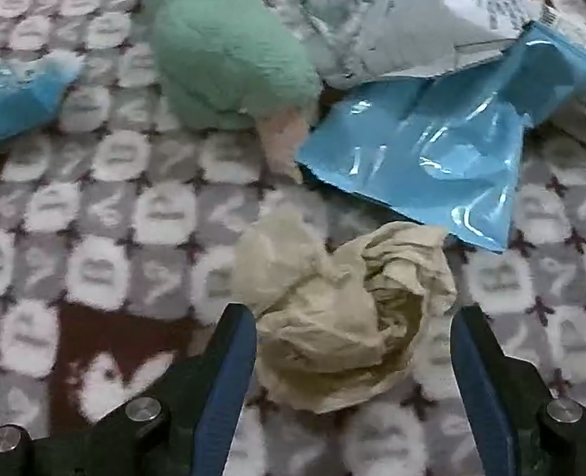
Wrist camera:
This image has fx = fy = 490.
Of the point at (7, 418) and the point at (475, 412), which lies nearer to the camera?
The point at (475, 412).
From the camera, how far is the point at (366, 373)?
~133 millimeters.
which one closer to camera, the point at (270, 468) or the point at (285, 147)?
The point at (270, 468).
Give me the depth of the point at (77, 51).
~223 millimeters.
If you measured straight from the point at (285, 147) to the point at (270, 468) with a ruler, what would you get?
~111 millimeters.
Has the point at (396, 346) got more than 50 millimeters of space between it and the camera? True or false?
True.
